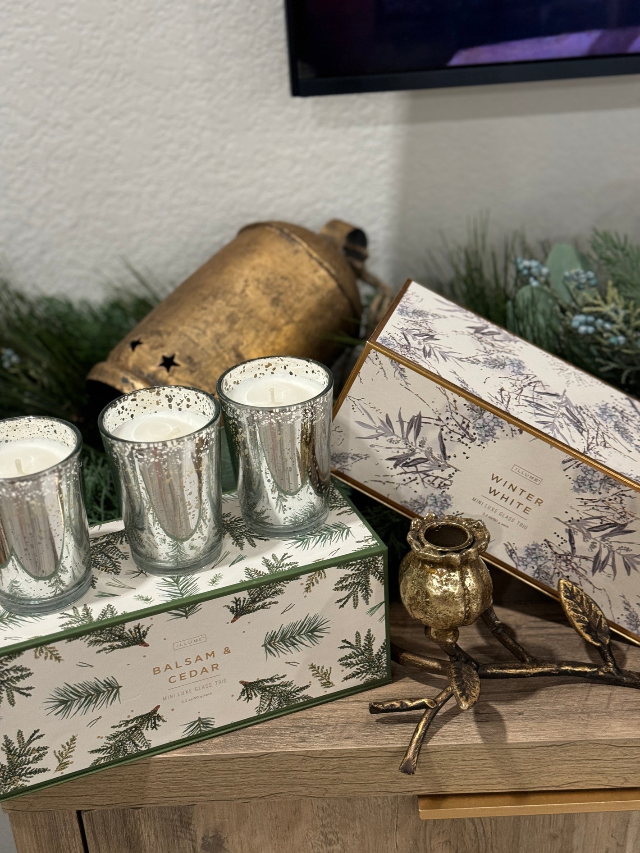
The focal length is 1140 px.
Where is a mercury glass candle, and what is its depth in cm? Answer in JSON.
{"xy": [168, 474], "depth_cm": 53.3}
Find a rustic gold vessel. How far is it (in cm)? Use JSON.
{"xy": [247, 307], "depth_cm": 71.6}
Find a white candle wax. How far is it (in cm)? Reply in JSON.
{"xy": [275, 390], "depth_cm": 57.9}
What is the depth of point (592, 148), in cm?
82.7
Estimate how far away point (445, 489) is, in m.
0.608
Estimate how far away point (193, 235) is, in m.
0.845
